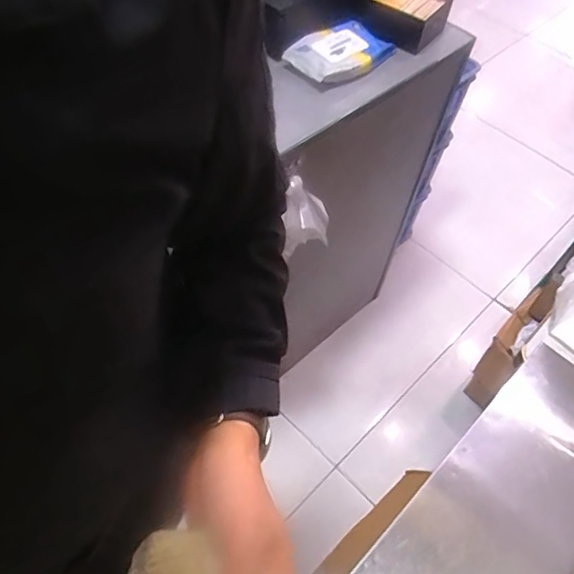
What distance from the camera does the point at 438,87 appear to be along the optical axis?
1.001 m

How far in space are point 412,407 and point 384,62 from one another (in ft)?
3.224

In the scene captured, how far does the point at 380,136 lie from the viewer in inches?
44.29

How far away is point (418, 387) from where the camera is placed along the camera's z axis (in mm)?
1546

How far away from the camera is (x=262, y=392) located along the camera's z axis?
394 mm

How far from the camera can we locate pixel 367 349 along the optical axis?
1709 mm

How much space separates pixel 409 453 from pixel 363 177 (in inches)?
29.19

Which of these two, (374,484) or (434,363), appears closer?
(374,484)

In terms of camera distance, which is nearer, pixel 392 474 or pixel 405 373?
pixel 392 474

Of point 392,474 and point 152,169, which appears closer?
point 152,169

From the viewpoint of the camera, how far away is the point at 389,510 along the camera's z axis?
3.289ft

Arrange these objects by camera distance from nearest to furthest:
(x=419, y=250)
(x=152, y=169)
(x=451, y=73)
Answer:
1. (x=152, y=169)
2. (x=451, y=73)
3. (x=419, y=250)

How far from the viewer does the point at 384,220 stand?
124.6 cm

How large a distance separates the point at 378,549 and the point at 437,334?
3.816ft

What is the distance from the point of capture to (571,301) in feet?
2.675

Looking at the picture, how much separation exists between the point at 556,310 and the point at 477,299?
0.905 meters

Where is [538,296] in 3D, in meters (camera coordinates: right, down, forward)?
(0.622, 0.024, 1.312)

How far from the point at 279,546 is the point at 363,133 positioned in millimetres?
940

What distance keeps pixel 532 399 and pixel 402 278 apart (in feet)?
3.692

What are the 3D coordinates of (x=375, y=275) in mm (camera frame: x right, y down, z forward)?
(236, -30, 1414)

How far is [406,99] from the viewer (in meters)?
1.055

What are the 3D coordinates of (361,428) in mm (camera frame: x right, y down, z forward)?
(213, 403, 1511)

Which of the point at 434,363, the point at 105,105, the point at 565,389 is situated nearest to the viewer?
the point at 105,105
